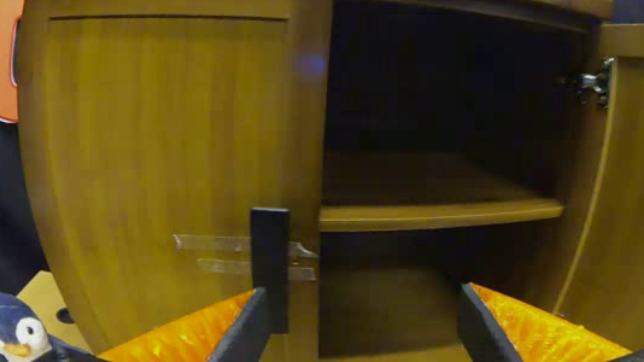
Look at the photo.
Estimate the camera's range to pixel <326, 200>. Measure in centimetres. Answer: ~36.4 cm.
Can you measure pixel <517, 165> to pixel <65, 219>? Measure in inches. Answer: ~19.4 in.
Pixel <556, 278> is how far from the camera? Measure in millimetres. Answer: ~361 mm.
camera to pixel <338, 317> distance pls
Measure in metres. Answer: ~0.570 m.
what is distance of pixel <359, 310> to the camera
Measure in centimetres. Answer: ~59.2 cm.
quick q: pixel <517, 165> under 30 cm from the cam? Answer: No.
